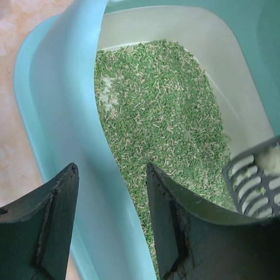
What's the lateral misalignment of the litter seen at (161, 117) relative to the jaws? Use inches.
Right 2.8 in

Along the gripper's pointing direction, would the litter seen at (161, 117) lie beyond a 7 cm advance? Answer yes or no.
Yes

